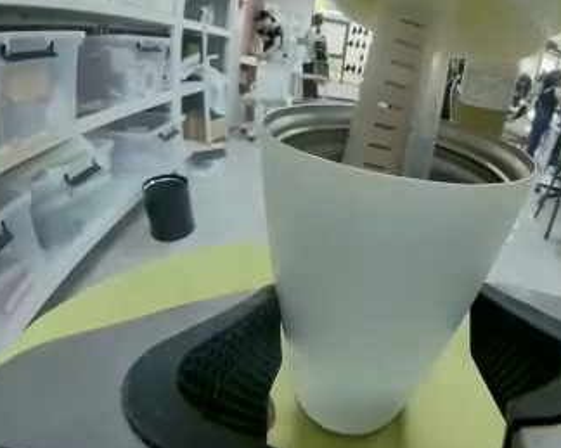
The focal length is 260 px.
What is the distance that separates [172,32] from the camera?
4.175 ft

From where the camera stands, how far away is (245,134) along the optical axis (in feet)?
9.275

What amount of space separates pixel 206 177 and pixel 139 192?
63.9cm

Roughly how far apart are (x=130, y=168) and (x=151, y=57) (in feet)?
1.892

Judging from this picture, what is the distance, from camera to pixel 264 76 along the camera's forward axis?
8.989 ft

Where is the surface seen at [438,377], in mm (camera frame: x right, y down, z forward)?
(111, 128, 172)

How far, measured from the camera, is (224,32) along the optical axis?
189.2 centimetres

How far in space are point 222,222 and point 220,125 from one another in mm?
967

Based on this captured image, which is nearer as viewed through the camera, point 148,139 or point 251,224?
point 148,139

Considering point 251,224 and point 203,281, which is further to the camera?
point 251,224

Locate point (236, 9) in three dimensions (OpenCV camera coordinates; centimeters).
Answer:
(-54.6, -189.0, 197.6)

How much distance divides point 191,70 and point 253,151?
910 millimetres

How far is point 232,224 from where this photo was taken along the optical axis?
5.072ft

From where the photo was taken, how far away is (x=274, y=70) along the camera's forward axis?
8.744 feet

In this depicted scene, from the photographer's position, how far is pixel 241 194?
1804 mm

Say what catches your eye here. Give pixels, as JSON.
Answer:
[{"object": "bottle", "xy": [392, 255]}]

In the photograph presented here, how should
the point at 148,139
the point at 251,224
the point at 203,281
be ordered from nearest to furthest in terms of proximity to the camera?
the point at 203,281 < the point at 148,139 < the point at 251,224

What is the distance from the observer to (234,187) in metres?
1.877
